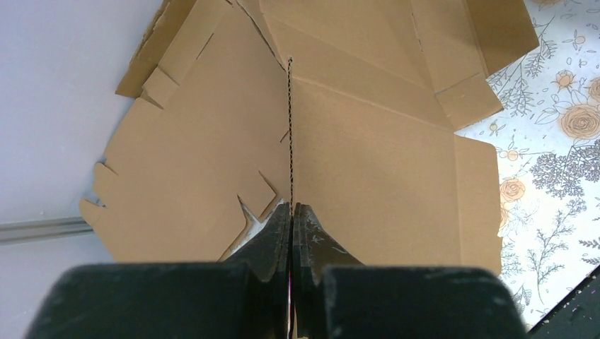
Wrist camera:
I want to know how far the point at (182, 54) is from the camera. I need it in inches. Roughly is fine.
Maybe 23 in.

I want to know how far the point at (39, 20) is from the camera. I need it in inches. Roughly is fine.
Maybe 17 in.

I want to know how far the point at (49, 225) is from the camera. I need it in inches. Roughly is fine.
Maybe 25 in.

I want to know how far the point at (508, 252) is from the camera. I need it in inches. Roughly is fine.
Maybe 15 in.

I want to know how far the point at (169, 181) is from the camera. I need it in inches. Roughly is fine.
Maybe 23 in.

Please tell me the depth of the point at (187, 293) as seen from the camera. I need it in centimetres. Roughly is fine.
That's 3 cm.

